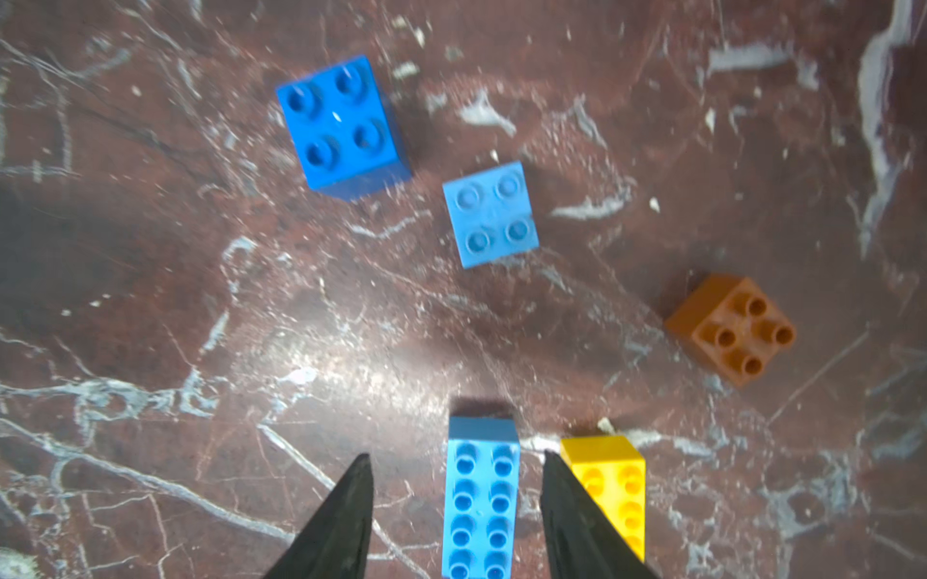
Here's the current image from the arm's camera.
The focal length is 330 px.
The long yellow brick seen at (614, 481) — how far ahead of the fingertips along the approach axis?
The long yellow brick seen at (614, 481): 30 millimeters.

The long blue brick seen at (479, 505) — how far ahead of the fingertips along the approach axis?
The long blue brick seen at (479, 505): 27 millimeters.

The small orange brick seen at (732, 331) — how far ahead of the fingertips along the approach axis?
The small orange brick seen at (732, 331): 48 millimeters.

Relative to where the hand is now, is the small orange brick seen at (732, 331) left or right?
Right.

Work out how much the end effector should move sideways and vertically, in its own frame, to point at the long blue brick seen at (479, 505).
Move 10 millimeters to the right and 60 millimeters down.

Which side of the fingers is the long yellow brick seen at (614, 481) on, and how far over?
Just about 69 millimeters to the right.

